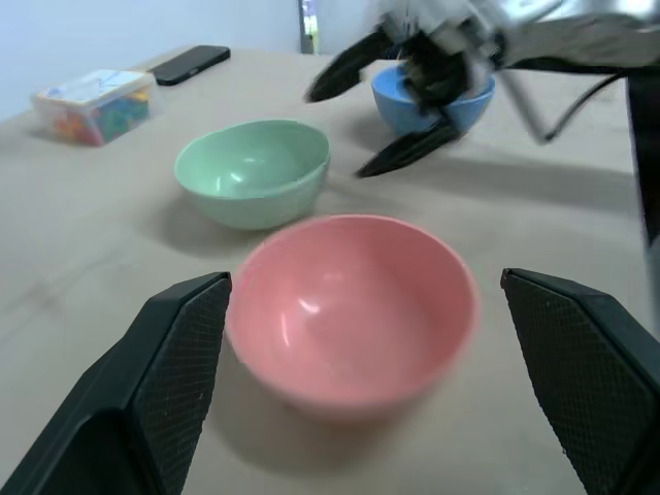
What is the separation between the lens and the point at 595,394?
6.8cm

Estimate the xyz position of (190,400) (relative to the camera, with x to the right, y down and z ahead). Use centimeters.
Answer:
(-2.6, 2.8, 7.4)

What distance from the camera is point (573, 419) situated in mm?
73

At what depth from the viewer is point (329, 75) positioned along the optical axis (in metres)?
0.333

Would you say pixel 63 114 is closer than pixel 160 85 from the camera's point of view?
Yes

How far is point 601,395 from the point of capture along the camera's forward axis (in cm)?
6.6

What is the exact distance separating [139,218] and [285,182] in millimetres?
144

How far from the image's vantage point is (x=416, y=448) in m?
0.211

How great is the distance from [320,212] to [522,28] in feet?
0.686

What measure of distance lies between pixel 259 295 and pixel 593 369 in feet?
0.675

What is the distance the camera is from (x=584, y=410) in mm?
70

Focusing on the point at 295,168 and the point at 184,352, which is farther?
the point at 295,168

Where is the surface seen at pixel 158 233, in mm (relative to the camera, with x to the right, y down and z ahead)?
(-157, -14, 369)

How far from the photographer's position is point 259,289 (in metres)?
0.254

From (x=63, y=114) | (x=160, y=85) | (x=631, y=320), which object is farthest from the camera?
(x=160, y=85)

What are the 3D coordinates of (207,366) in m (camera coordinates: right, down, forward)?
(-0.026, 0.024, 0.084)

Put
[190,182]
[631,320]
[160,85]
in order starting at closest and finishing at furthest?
[631,320] < [190,182] < [160,85]

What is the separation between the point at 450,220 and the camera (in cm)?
35.0

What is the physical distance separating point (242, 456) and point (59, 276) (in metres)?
0.235

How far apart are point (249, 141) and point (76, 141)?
0.283 metres

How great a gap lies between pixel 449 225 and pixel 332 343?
6.01 inches

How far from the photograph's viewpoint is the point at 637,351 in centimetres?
6.2

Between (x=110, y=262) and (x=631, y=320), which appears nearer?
(x=631, y=320)
